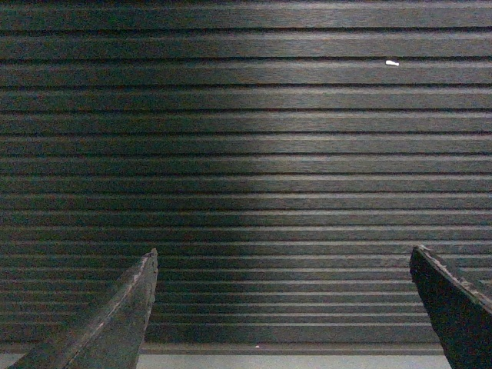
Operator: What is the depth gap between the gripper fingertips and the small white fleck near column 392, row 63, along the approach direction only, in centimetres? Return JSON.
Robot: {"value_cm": 21.8}
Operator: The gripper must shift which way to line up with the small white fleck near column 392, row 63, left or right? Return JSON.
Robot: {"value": "right"}
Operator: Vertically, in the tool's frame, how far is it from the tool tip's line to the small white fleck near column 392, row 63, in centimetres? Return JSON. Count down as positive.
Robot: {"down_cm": -3.1}
